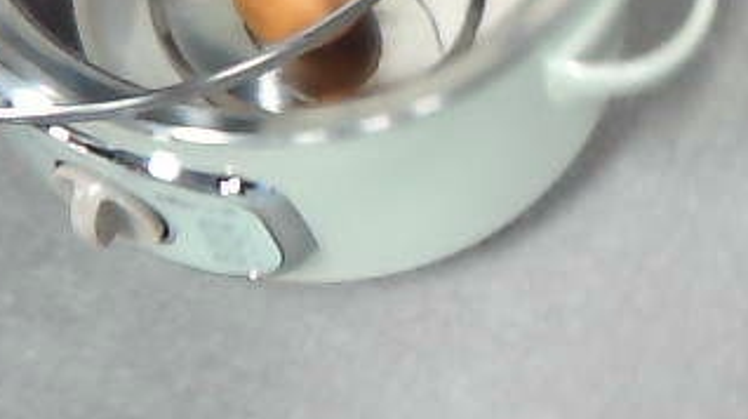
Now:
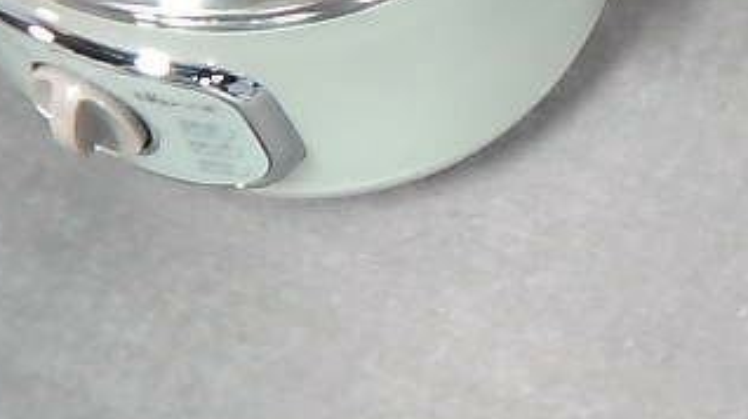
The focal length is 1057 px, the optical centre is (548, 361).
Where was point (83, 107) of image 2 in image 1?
[105, 206]
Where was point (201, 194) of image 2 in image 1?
[211, 277]
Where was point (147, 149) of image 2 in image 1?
[163, 241]
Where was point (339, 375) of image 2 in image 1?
out of view
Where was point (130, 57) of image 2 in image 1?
[152, 163]
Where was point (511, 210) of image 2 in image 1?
[511, 295]
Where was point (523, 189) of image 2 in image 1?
[522, 274]
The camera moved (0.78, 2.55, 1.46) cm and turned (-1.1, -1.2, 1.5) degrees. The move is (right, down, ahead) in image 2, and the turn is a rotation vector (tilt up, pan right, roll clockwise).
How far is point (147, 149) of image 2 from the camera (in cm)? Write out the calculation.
Same point in image 1: (163, 241)
Lens distortion: small
With the camera's turn undone = (163, 241) rotated by (1.1, 1.2, -1.5) degrees = (184, 231)
Shift in y = 231 - 149 = 82 px
Pixels from centre = 231 - 361 = -130 px
Depth = (focal length * move down - pixels from centre * move ahead) / shift = (1057 * 2.55 - (-130) * 1.46) / 82 = (2695.35 - (-189.8)) / 82 = 2885.15 / 82 = 35.2 cm
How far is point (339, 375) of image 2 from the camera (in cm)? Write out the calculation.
Same point in image 1: out of view, so can't triangulate
Depth by eye ~ 41.1 cm
